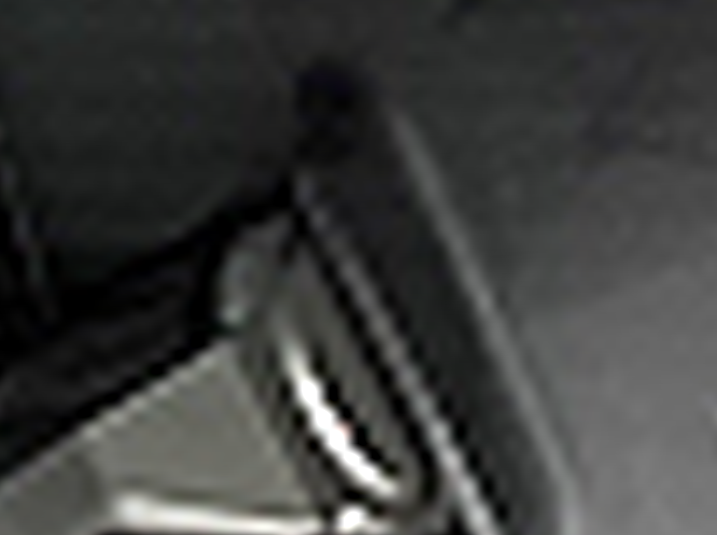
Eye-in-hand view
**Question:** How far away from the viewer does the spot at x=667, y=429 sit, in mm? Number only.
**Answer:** 486

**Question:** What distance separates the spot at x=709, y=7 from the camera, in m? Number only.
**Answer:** 0.455

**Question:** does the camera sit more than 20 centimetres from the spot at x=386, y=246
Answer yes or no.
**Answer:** Yes.

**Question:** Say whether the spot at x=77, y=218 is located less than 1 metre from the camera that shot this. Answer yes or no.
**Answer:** Yes.

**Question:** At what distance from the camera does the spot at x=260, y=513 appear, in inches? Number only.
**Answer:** 16.7

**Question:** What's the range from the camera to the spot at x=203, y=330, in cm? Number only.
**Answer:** 41.2

